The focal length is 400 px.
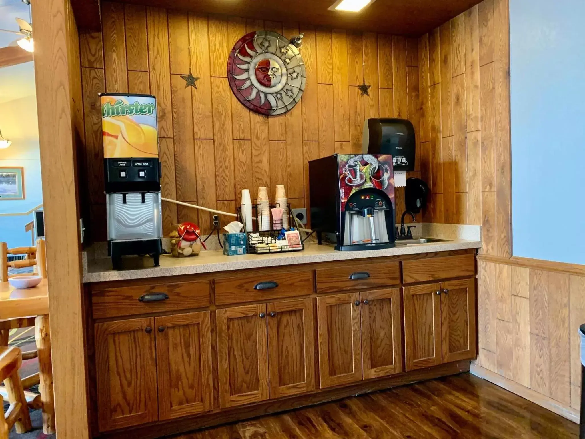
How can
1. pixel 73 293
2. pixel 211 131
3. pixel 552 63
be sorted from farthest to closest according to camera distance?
1. pixel 211 131
2. pixel 552 63
3. pixel 73 293

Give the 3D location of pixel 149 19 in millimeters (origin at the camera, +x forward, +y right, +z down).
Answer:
(2418, -866, -1211)

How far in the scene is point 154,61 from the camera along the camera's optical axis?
243 cm

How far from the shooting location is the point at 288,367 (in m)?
2.19

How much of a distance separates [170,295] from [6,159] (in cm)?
757

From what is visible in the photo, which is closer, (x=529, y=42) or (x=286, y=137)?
(x=529, y=42)

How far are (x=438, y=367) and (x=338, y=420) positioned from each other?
850 mm

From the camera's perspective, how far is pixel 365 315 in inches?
92.0

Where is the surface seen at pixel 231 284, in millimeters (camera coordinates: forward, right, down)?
(2064, -318, 338)

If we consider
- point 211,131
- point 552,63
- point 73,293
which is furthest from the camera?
point 211,131

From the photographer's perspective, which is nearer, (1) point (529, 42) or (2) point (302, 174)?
(1) point (529, 42)

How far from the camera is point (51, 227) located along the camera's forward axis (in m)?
1.64

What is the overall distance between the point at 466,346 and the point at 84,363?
2.21 meters

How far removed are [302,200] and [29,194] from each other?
23.4ft

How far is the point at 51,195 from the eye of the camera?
1635mm

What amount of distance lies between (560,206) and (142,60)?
98.5 inches

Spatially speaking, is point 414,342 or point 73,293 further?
point 414,342

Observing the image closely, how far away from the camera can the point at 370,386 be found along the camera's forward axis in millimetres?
2443

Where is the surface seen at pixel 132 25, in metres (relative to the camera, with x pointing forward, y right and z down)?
(2.38, -0.96, -1.16)

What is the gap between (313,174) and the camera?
8.72 feet

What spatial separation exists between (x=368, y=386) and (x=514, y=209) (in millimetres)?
1378

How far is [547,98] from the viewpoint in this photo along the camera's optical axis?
2.12m

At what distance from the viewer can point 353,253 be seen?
7.46 ft
